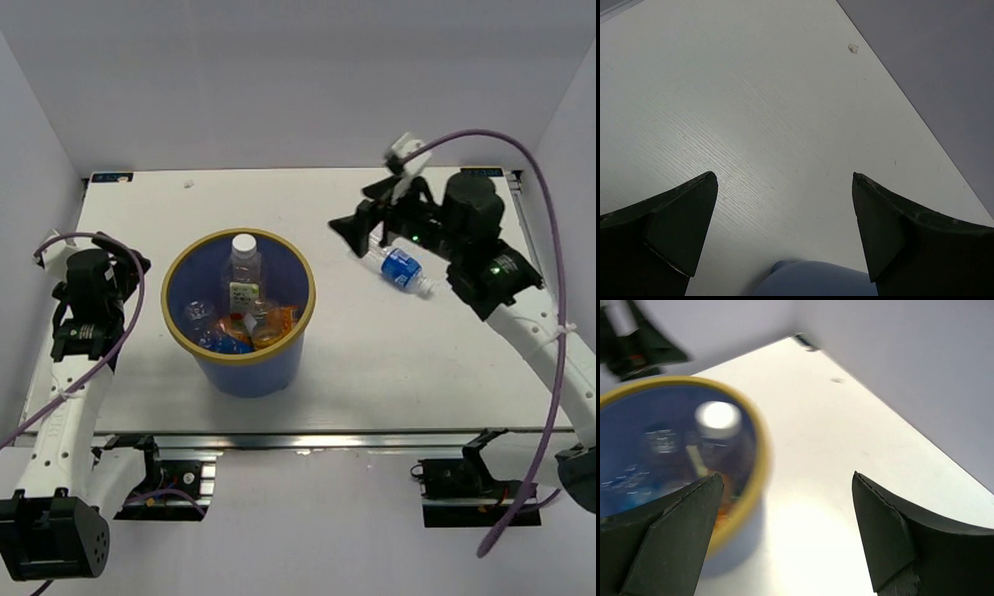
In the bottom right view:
(1) Find the left/right offset of the bin at column 762, row 451 relative to the tips of the gripper.
Solution: Left: 33 millimeters.
(2) What's the distance to the bin at column 762, row 451 from the camera position?
Solution: 267 millimeters.
